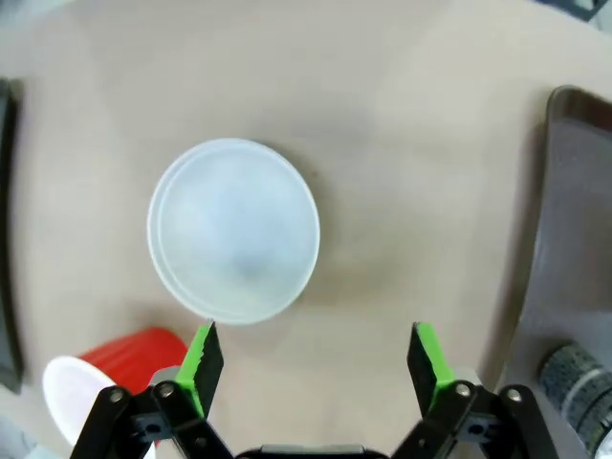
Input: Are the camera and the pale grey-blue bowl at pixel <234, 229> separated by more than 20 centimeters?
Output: Yes
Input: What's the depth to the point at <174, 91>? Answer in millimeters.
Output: 250
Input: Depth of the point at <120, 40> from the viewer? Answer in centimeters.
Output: 25.0
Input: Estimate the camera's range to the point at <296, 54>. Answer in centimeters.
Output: 23.4
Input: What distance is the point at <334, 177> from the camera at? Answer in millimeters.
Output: 243
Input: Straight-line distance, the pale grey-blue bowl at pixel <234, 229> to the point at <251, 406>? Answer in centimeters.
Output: 15.7
